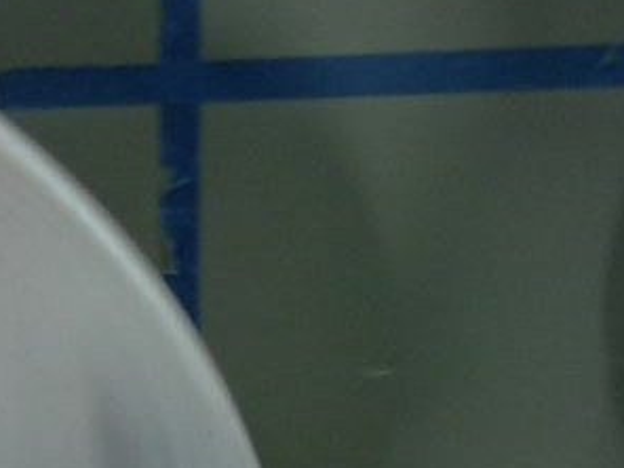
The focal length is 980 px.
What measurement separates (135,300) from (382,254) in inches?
3.47

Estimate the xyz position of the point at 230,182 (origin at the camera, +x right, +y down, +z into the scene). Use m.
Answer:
(-0.020, -0.013, 0.242)

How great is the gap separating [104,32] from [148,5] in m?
0.012

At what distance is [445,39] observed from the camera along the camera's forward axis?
24.1 cm

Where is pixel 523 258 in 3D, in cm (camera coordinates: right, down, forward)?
(5.2, 0.6, 25.1)

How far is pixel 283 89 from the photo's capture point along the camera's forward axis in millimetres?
239

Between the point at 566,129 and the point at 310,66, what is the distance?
64 mm

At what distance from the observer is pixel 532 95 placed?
0.803 feet

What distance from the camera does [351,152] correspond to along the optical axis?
0.798 ft

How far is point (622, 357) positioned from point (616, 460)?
28 millimetres

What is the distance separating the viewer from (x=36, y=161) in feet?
0.558

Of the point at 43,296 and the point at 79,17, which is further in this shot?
the point at 79,17

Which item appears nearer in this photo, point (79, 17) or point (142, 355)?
point (142, 355)

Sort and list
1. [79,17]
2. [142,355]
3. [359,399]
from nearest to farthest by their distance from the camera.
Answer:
[142,355] < [79,17] < [359,399]

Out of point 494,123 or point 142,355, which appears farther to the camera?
point 494,123

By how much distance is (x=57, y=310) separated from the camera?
0.585 feet

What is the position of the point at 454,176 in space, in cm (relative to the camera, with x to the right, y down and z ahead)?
(3.4, -1.4, 24.6)

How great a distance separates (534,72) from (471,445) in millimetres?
95

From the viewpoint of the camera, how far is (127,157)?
9.40 inches

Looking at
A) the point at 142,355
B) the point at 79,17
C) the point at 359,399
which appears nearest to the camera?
the point at 142,355

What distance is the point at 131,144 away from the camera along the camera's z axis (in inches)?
9.38

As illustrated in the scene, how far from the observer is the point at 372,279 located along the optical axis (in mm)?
248

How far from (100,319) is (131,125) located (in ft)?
0.241
